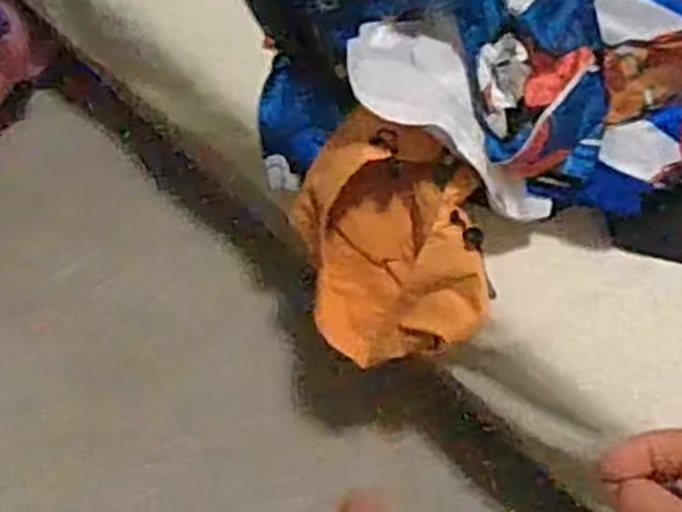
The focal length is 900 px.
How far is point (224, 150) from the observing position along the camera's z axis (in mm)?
1059

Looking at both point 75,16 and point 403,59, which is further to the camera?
point 75,16

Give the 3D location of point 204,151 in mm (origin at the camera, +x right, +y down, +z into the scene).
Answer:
(-163, -124, 1064)

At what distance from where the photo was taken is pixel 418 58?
2.239 feet

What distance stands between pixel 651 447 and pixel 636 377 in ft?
1.189

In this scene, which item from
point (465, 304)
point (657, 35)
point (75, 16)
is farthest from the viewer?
point (75, 16)

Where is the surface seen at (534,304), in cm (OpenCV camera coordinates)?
(15.8, 4.0, 73.8)

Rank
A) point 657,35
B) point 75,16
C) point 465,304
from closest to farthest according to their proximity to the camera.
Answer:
point 657,35 → point 465,304 → point 75,16

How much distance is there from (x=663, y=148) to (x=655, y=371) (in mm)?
175

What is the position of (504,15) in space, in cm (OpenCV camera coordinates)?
(11.5, -17.0, 63.6)

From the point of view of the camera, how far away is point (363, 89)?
0.664 metres

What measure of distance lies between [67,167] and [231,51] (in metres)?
0.328

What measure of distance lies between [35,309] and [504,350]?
0.704 metres

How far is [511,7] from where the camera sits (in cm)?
63.0

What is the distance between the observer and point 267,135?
822 mm

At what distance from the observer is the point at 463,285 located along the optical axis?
725mm

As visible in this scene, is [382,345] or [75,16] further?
[75,16]

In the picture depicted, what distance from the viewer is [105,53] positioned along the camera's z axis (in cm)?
101.0

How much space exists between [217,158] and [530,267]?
1.508 ft

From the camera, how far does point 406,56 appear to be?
684mm

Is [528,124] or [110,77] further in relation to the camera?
[110,77]

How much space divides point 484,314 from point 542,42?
0.224m

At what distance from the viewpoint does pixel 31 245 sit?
1.227m
